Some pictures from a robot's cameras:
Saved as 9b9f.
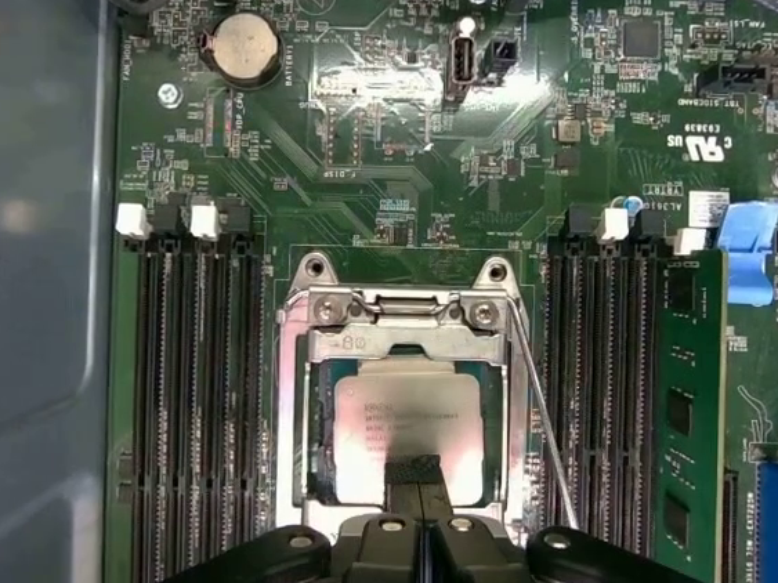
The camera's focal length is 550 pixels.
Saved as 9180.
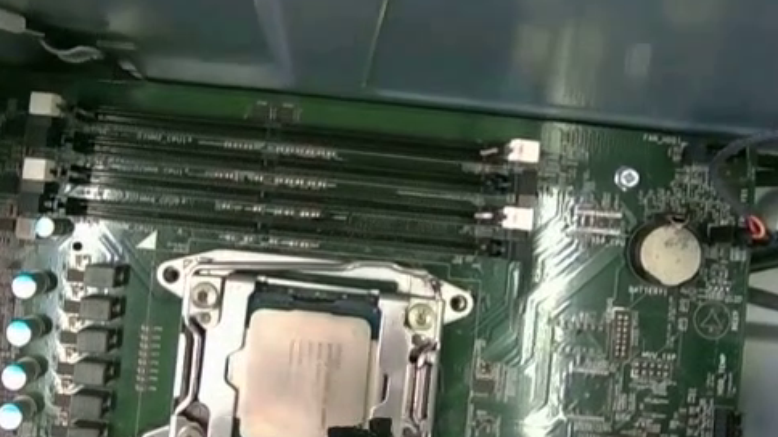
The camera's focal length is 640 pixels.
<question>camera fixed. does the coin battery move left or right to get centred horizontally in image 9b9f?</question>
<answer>right</answer>
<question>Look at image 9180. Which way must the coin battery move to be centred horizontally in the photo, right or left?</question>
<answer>left</answer>
